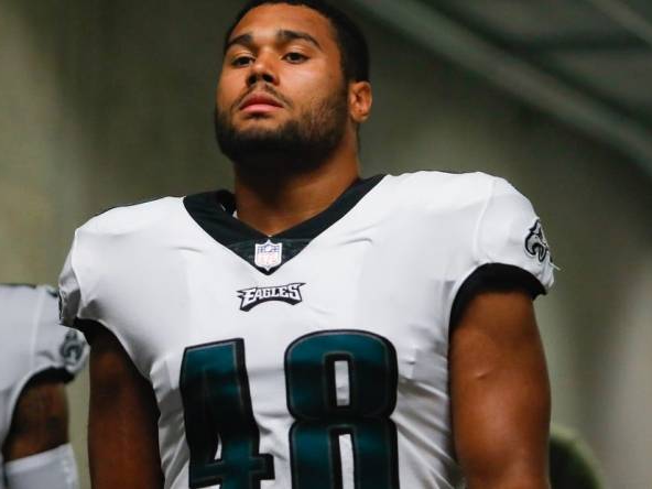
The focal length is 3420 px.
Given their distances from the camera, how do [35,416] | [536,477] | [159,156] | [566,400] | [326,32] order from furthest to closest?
[566,400], [159,156], [35,416], [326,32], [536,477]

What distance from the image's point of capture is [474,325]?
11.8ft

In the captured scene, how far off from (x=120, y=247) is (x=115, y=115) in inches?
150

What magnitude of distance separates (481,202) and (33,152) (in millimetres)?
3599

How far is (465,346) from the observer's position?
3590 mm

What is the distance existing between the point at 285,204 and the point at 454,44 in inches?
282

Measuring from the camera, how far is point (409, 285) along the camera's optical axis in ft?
11.9

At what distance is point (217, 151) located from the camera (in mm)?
8466

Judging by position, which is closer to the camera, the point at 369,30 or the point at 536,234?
the point at 536,234

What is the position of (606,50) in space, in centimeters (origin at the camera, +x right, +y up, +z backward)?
(98, 68, -1195)

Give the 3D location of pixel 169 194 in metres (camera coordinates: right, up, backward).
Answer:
(-0.37, 0.12, -8.11)

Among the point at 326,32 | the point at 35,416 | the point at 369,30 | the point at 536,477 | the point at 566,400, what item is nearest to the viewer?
the point at 536,477

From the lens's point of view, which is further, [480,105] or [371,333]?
[480,105]

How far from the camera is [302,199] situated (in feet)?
13.0

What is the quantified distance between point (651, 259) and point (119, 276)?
37.0ft

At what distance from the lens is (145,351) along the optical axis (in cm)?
379

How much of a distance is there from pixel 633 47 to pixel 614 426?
2.35m

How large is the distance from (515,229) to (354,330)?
0.20 metres

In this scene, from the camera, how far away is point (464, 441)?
3555 mm

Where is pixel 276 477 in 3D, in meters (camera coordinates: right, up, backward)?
(-0.05, -0.24, -3.55)

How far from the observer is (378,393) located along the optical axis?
356 cm

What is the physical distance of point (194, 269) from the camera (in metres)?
3.82

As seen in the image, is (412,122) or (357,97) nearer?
(357,97)
